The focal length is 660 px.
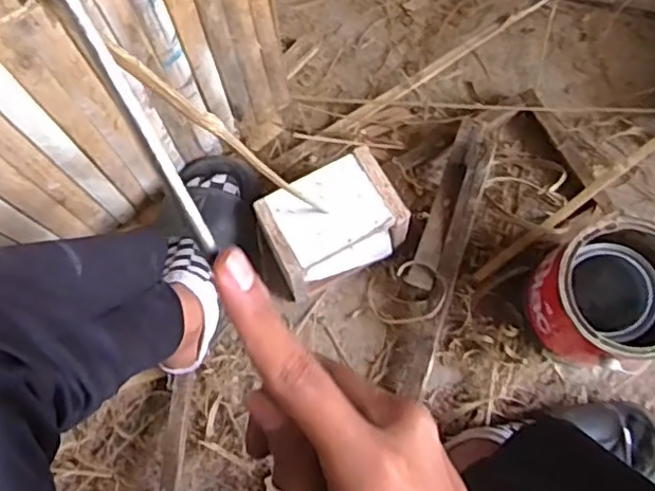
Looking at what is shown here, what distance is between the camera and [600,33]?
3.160 ft

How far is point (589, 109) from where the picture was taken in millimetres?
921

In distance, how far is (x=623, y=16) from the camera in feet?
3.224

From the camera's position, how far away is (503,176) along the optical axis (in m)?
0.913

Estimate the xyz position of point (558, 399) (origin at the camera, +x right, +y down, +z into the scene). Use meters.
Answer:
(0.294, 0.196, 0.856)

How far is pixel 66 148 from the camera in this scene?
2.224ft

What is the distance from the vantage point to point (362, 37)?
994mm

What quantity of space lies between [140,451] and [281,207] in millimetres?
365

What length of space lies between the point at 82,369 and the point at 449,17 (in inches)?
30.41

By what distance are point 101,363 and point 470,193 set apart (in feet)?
1.654

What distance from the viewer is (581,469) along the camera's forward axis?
0.541 meters

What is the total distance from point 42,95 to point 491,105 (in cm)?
59.9

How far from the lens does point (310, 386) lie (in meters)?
0.228

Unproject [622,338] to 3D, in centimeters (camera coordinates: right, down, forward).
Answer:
(31.6, 9.9, 72.0)

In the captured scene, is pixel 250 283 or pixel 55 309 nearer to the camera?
pixel 250 283

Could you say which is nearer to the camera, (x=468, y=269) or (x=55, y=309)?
(x=55, y=309)

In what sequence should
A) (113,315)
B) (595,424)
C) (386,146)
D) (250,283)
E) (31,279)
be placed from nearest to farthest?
(250,283) < (31,279) < (113,315) < (595,424) < (386,146)

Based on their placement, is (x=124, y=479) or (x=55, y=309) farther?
(x=124, y=479)

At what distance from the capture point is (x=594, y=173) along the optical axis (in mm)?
903

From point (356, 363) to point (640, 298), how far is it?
0.342 m

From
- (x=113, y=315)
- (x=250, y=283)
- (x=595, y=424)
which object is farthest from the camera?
(x=595, y=424)

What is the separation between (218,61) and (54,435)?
1.446ft

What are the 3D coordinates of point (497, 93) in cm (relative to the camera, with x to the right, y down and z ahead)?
(24.4, -21.7, 94.9)
